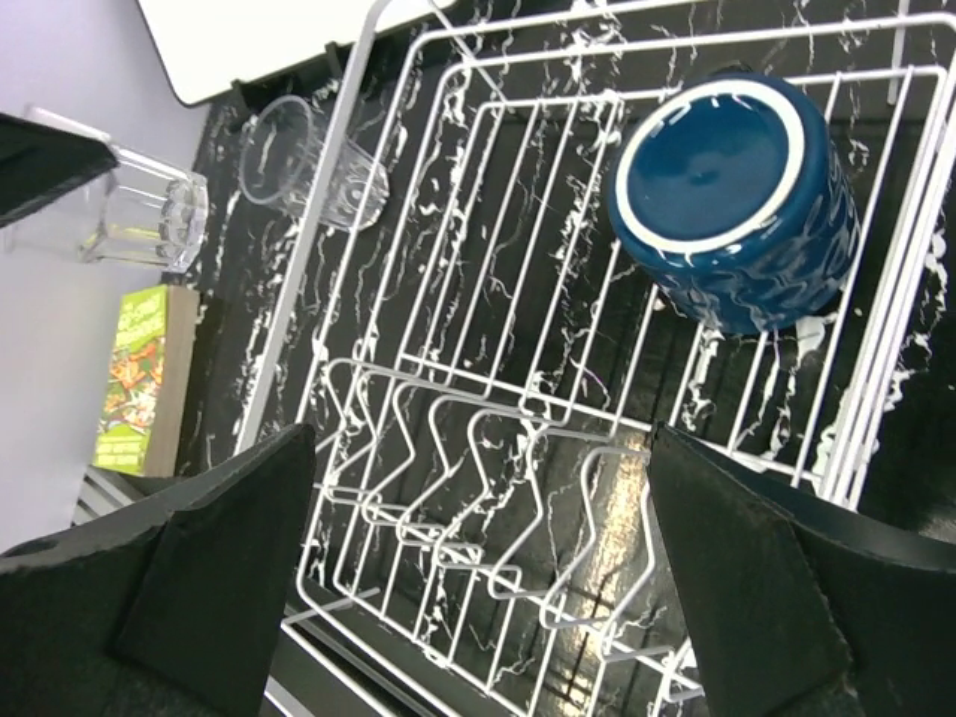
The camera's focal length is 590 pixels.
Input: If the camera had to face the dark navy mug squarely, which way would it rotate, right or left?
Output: right
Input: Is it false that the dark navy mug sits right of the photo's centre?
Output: no
